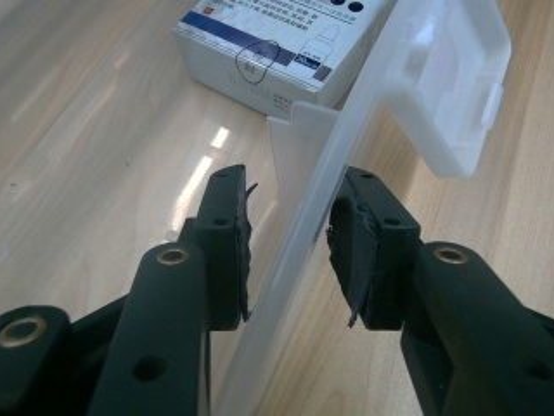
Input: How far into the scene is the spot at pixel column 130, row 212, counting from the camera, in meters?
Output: I'd estimate 0.191 m.
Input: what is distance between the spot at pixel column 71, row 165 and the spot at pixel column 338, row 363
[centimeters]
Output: I get 17.2 cm.
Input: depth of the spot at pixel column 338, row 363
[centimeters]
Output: Approximately 15.6 cm.
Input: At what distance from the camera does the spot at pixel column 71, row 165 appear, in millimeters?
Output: 205 mm, roughly.
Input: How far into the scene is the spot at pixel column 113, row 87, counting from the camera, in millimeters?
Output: Maybe 228 mm.
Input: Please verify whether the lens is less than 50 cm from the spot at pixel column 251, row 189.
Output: yes
